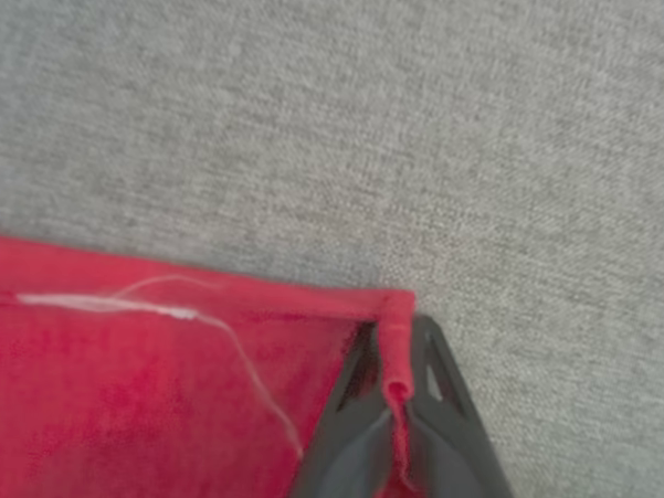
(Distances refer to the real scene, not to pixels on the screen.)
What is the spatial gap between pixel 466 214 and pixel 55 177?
0.242 ft

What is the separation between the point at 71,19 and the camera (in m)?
0.102

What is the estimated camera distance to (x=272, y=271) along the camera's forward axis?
0.098 metres

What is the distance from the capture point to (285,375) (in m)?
0.093

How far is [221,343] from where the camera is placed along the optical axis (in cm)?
9.3

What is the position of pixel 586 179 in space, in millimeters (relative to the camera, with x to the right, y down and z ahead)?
(49, -13, 102)

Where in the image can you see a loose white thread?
[157,309]

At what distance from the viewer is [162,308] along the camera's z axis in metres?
0.094

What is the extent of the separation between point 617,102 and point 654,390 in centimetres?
5.7

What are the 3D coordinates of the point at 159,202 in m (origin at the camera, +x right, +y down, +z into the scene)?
(-0.030, -0.008, 0.099)

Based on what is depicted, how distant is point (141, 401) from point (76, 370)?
12mm

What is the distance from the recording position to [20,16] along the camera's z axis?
0.102 meters

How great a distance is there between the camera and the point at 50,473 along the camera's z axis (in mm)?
91

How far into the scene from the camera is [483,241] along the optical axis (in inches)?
3.93

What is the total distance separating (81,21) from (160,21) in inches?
0.55
